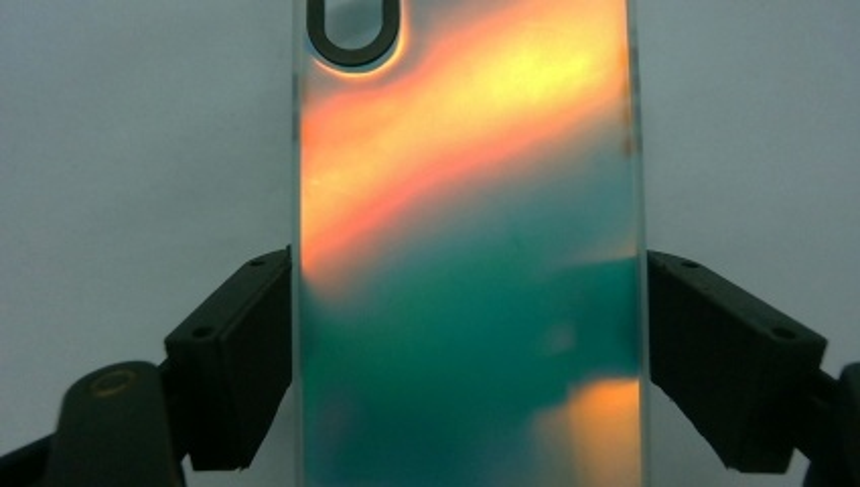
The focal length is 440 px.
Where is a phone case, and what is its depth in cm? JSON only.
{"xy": [471, 252], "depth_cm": 8.3}
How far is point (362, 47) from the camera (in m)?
0.08
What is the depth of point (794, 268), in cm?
11.6
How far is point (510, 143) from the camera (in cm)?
8.3
